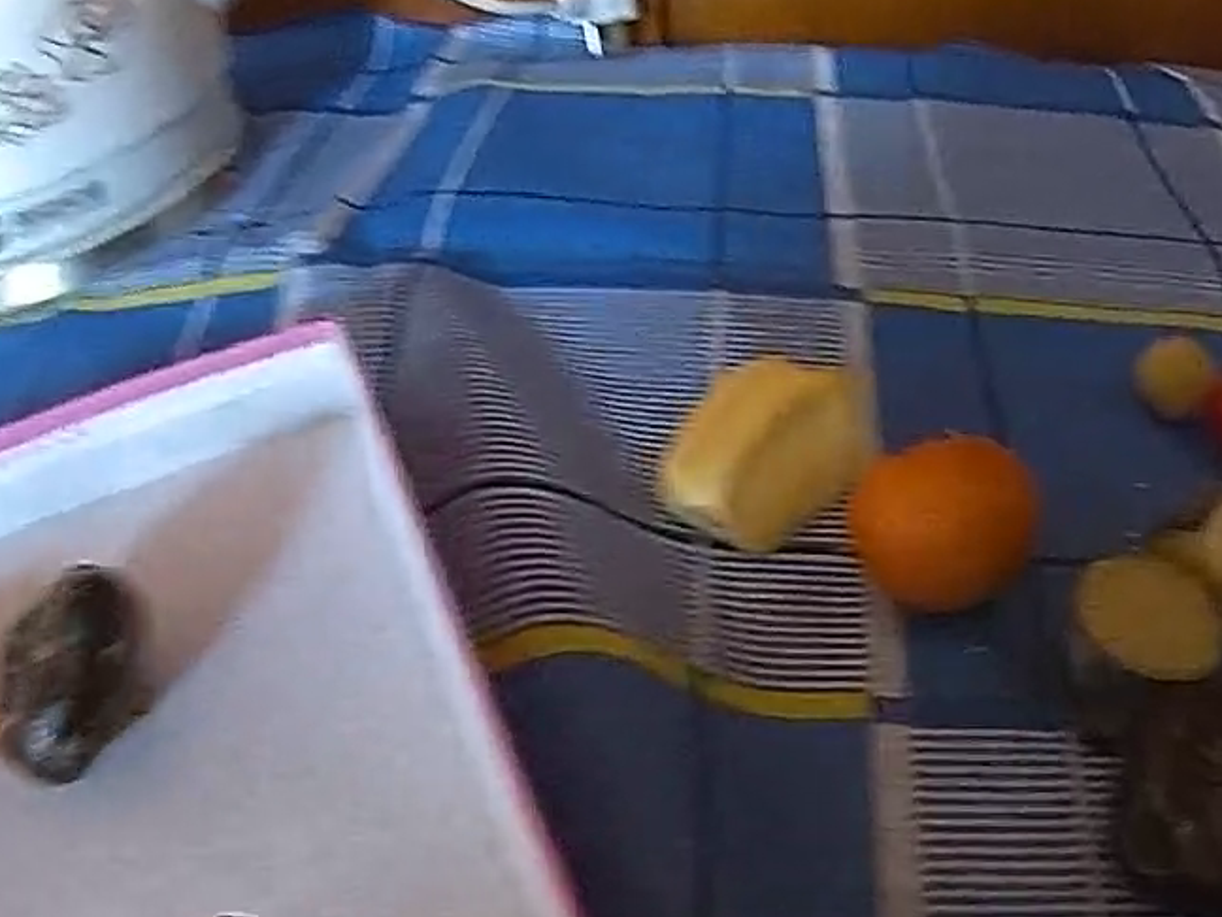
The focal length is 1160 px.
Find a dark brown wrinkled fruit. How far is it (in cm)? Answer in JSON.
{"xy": [70, 682], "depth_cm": 20.5}
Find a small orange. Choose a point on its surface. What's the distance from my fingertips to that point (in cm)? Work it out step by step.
Where the fingertips would meet: pixel (714, 907), depth: about 13.1 cm
Small orange: pixel (940, 519), depth: about 24.0 cm
Forward = object depth - fingertip depth = 24.0 - 13.1 = 10.9 cm
Right of the fingertips: about 4.7 cm
Down from the fingertips: about -5.3 cm
Total distance = sqrt(forward^2 + right^2 + down^2) = sqrt(10.9^2 + 4.7^2 + (-5.3)^2) = 13.0 cm
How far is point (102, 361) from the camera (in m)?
0.329
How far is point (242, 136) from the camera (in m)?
0.437
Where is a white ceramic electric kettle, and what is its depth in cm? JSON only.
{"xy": [40, 85], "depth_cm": 31.3}
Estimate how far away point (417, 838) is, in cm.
21.4
